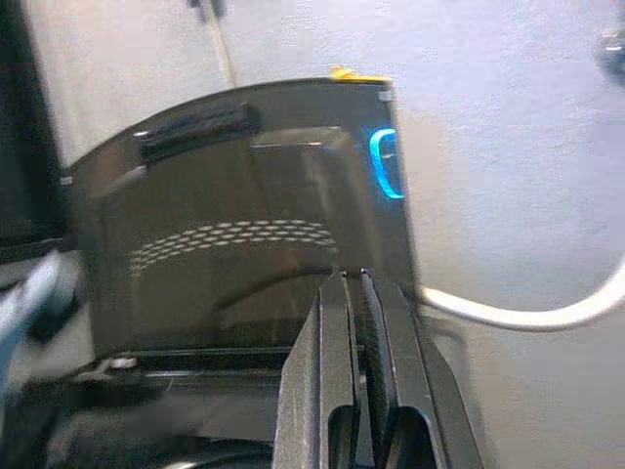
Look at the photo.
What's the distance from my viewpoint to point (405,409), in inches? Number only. 2.6
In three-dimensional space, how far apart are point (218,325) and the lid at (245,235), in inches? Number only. 5.2
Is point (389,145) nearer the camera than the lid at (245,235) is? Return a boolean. True
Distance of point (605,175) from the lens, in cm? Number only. 46.9
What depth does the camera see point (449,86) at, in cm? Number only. 51.6
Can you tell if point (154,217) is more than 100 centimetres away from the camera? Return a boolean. False
